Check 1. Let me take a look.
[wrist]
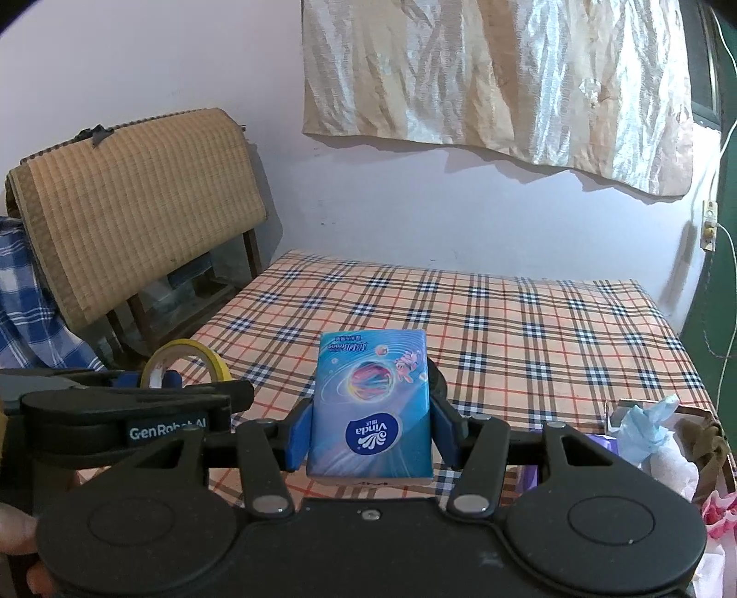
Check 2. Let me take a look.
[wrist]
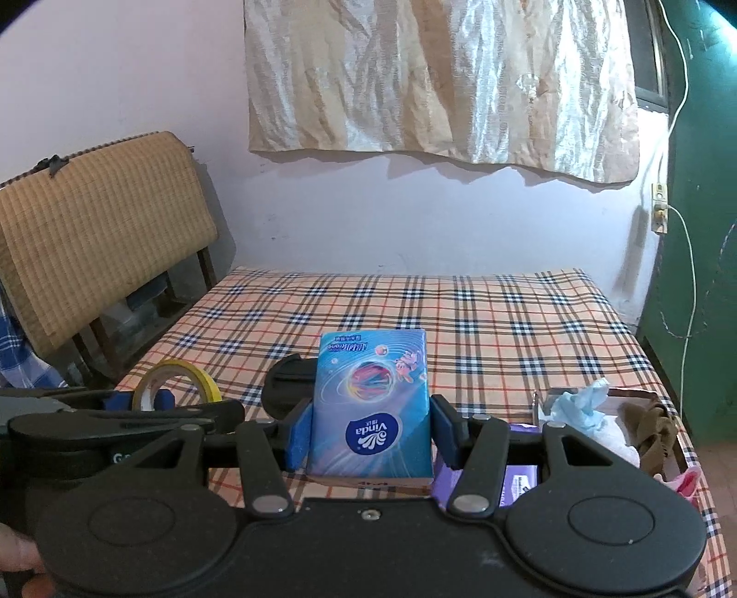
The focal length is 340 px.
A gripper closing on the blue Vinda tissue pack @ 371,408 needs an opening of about 45 millimeters.
